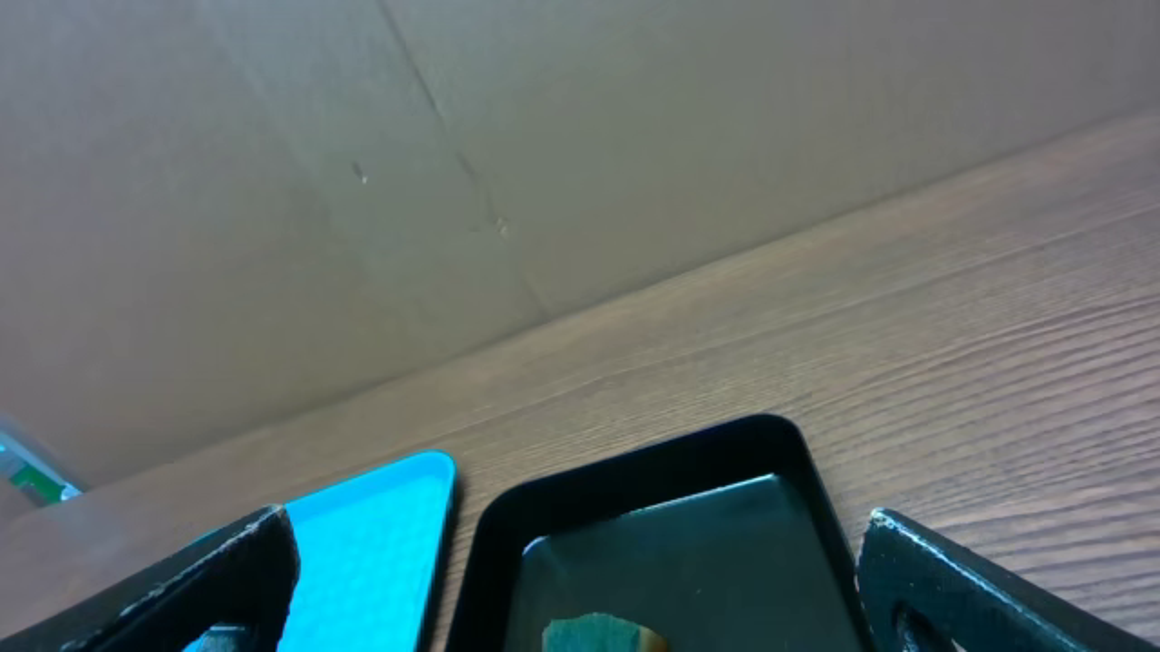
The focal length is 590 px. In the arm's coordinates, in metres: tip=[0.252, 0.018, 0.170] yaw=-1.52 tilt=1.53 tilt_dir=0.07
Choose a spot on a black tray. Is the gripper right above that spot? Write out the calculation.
Black tray: at (678, 536)
Spot straight below the gripper: below the picture
Error right in the picture ≈ -0.020 m
Error up in the picture ≈ 0.164 m
Picture right, in the arm's axes = (cos(yaw), sin(yaw)) = (cos(-1.52), sin(-1.52)) = (0.051, -0.999)
Picture up, in the arm's axes = (-sin(yaw), cos(yaw)) = (0.999, 0.051)
Move = error right · picture right + error up · picture up = -0.020 · (0.051, -0.999) + 0.164 · (0.999, 0.051) = (0.163, 0.028) m
New position = tip + move = (0.252, 0.018) + (0.163, 0.028) = (0.415, 0.046) m
Distance to move = √(0.163² + 0.028²) = 0.165 m
Lined up (within 0.02 m)? 0.165 ≥ 0.02, so no
